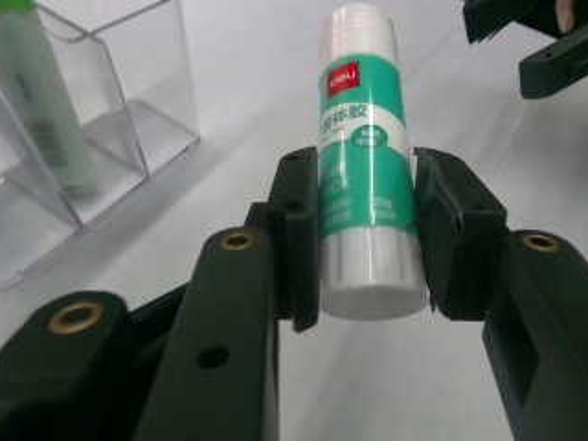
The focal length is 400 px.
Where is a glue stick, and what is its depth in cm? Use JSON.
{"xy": [373, 289], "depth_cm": 8.1}
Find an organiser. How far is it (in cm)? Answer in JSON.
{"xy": [26, 203], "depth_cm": 19.4}
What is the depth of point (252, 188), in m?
0.224
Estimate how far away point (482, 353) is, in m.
0.187
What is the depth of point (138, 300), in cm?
17.7
